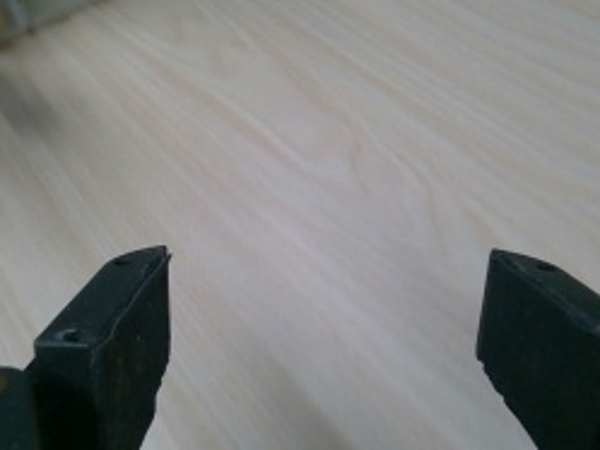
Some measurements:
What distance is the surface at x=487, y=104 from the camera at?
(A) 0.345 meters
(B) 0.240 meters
B
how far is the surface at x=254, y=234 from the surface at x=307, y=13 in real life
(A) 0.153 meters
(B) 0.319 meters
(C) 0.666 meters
A
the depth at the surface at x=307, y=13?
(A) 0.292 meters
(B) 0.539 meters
A
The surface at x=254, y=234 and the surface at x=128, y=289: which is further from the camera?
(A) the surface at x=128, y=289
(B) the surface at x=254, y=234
B
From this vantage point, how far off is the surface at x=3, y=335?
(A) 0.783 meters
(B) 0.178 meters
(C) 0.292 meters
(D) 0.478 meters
B
